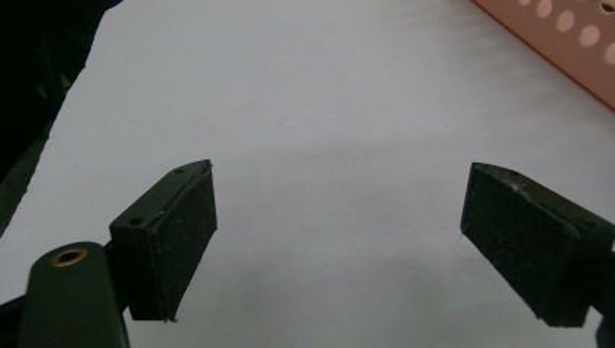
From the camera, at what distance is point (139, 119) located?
16.7cm

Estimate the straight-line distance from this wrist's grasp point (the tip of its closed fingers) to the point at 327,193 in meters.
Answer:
0.024

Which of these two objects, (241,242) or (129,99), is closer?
(241,242)

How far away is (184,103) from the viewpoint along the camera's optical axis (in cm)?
17.3

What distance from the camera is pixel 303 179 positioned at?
0.142 meters

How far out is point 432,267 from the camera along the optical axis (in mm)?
114

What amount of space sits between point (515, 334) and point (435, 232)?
0.131ft

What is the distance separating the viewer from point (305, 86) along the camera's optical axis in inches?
7.17

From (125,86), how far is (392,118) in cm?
15.6

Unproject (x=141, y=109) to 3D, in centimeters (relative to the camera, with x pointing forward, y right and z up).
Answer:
(17.3, -9.1, 3.5)

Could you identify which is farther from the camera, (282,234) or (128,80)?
(128,80)

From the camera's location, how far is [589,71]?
167mm

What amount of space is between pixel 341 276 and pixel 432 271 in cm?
3.3

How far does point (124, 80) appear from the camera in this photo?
0.190 metres

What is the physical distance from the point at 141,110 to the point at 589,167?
0.724 ft

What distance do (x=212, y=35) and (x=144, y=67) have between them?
51 millimetres

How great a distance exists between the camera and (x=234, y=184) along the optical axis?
139mm

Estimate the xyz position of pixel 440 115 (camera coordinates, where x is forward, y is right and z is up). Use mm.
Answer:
(162, 69, 30)

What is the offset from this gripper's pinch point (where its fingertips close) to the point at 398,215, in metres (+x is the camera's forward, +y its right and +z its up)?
(0.016, 0.027, -0.011)

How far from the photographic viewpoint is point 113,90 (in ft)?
0.605

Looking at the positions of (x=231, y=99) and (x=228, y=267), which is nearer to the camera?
(x=228, y=267)

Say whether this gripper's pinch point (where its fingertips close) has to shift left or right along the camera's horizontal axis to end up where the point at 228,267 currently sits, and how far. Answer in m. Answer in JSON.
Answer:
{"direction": "left", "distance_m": 0.040}

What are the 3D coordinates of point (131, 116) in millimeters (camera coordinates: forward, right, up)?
(169, -95, 31)

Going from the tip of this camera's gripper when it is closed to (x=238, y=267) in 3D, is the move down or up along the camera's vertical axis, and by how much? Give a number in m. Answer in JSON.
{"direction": "down", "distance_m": 0.029}

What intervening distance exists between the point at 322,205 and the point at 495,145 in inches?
3.47
